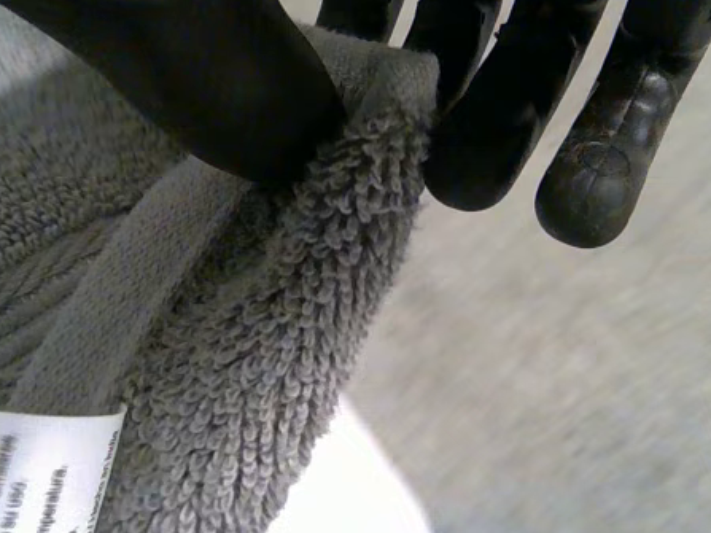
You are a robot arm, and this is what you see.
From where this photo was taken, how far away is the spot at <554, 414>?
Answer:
70.3 cm.
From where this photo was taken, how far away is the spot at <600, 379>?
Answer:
67.8 cm.
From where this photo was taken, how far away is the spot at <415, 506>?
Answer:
77.3 cm.
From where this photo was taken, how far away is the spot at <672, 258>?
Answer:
62.8 cm.
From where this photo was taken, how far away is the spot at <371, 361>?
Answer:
76.0 cm.
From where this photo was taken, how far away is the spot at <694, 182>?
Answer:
60.6 cm.
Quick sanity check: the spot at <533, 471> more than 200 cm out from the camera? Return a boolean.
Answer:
False
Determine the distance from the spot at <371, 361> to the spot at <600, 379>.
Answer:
26.2 cm.
